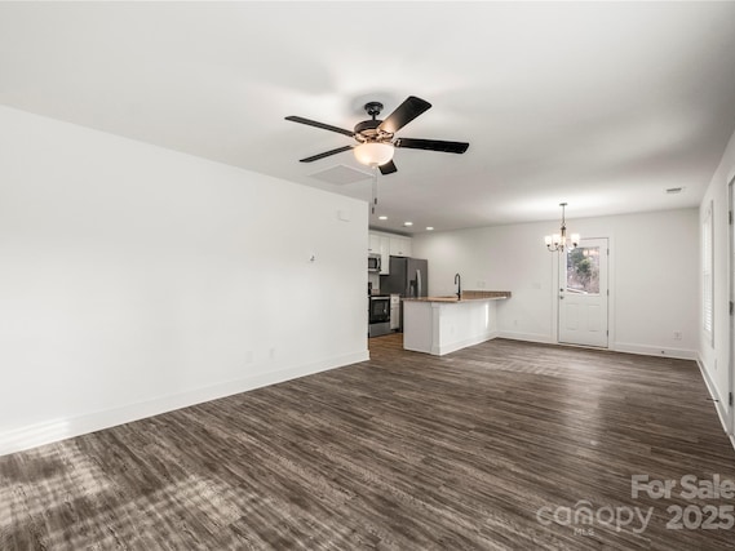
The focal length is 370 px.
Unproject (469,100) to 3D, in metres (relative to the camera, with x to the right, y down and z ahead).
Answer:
(0.70, -1.21, 2.56)

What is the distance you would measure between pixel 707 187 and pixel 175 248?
6.44 meters

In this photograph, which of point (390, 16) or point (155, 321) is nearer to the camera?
point (390, 16)

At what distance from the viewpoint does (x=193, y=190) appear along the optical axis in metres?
3.71

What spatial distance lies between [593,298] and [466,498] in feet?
20.5

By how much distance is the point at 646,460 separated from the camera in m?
2.75

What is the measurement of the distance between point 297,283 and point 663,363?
587 cm

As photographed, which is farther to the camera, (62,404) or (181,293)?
(181,293)

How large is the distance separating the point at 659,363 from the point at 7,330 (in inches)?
320

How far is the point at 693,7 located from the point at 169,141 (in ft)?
12.1

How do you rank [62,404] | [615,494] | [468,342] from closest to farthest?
[615,494] < [62,404] < [468,342]

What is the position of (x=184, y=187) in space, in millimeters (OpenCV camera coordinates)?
(-1876, -895, 3646)

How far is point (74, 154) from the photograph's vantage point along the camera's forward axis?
2.94 m

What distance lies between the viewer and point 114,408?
10.3 ft

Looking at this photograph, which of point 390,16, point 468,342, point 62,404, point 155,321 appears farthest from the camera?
point 468,342

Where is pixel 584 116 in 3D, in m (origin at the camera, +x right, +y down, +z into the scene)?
(1.64, -1.20, 2.85)

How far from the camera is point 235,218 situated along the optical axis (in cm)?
411

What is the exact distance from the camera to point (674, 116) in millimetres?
2872

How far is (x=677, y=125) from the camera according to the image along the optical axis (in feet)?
9.99

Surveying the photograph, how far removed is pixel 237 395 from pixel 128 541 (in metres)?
2.24

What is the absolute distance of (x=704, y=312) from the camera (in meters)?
5.27

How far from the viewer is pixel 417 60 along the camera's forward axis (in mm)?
2094

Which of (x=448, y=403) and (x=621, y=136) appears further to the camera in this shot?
(x=448, y=403)
